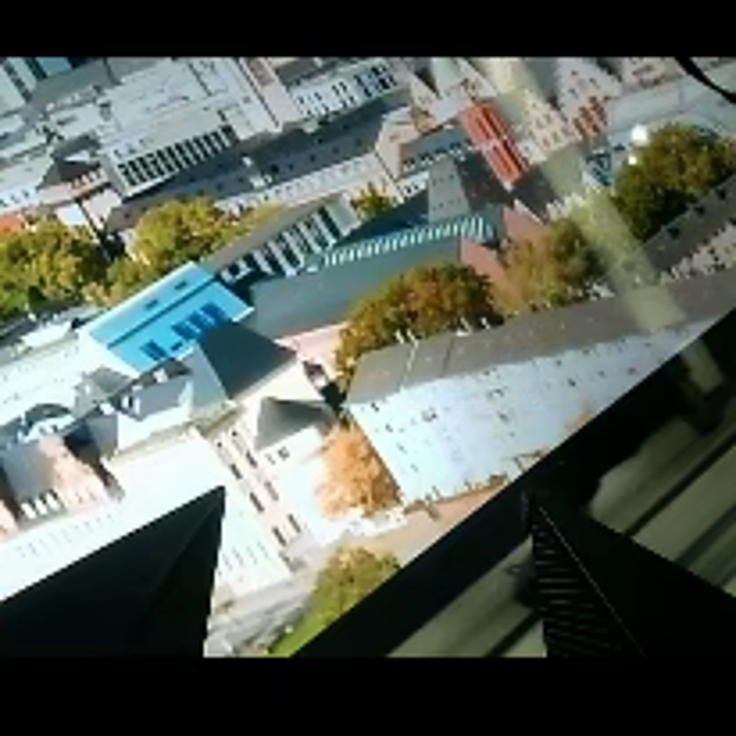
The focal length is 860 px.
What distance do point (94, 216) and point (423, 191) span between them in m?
0.147

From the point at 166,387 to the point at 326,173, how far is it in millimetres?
121

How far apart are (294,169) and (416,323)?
0.086m

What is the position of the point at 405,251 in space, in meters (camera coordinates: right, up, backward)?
(0.017, 0.052, -0.388)

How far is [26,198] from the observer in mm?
336

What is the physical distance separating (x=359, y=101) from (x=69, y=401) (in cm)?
18.8

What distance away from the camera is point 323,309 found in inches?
14.51

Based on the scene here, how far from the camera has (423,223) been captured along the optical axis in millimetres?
394

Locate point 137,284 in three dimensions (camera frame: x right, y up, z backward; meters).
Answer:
(-0.093, 0.034, -0.343)

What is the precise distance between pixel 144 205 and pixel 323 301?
84mm

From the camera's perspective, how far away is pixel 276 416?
0.352 metres

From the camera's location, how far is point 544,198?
418mm

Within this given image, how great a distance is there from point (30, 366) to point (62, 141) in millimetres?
93

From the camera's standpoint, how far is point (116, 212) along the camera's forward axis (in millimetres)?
346

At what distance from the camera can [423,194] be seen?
0.397 metres

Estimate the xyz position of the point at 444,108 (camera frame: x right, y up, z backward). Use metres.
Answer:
(0.037, 0.124, -0.411)

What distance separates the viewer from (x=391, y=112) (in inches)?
15.77

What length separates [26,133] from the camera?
34.1 centimetres
